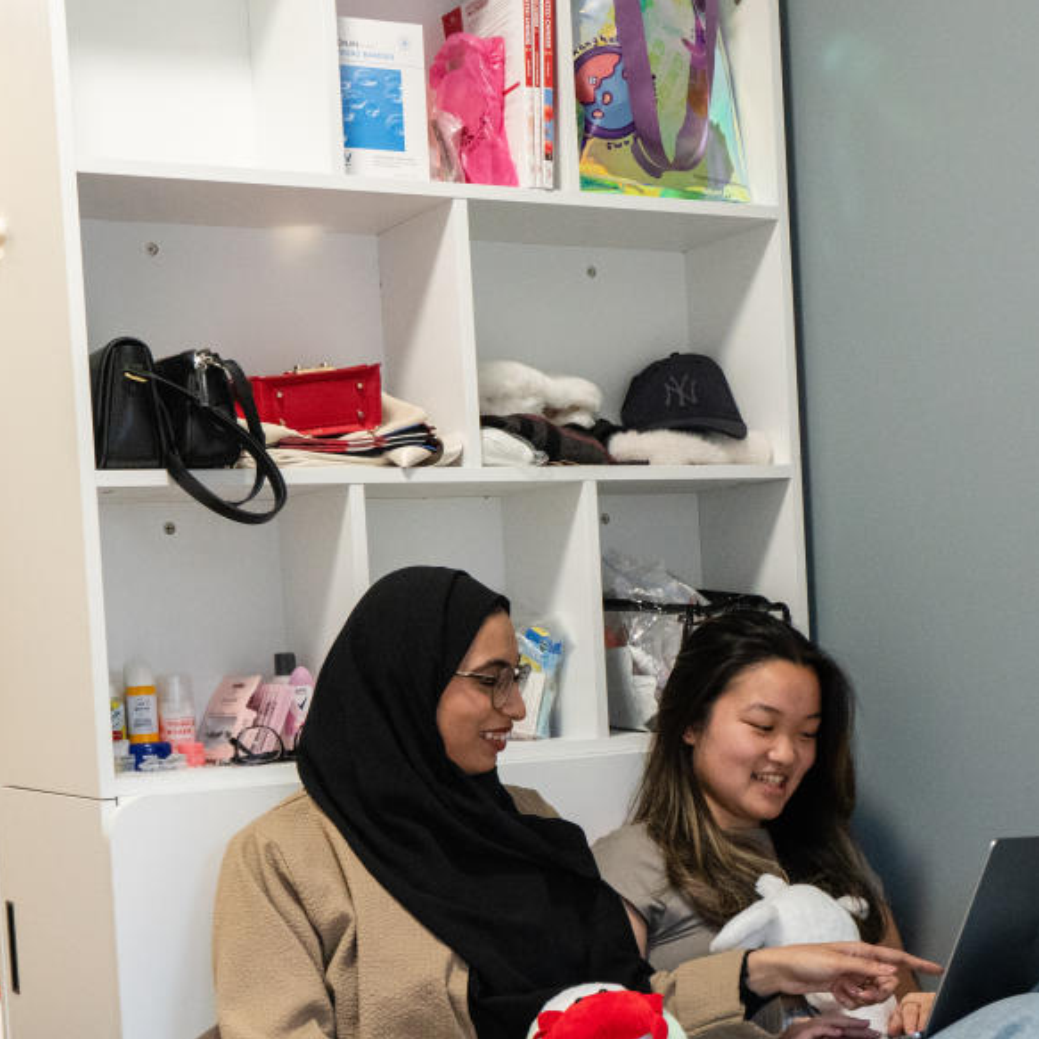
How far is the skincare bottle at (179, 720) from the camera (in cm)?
219.3
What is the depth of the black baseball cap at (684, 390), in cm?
249.6
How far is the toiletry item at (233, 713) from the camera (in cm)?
223.0
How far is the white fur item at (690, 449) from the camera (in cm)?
243.2
